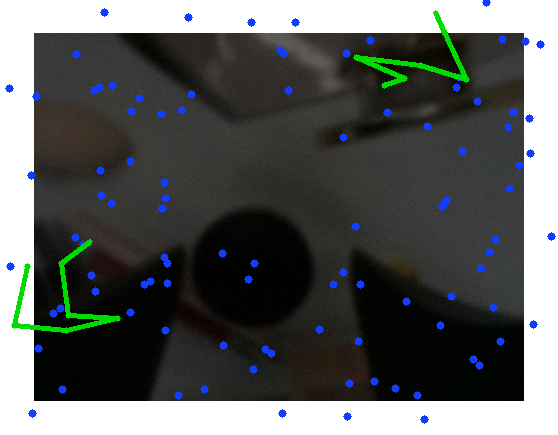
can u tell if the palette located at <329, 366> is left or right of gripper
I'd say right.
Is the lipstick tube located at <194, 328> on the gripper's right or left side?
The answer is left.
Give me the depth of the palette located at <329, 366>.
Roughly 182 mm.
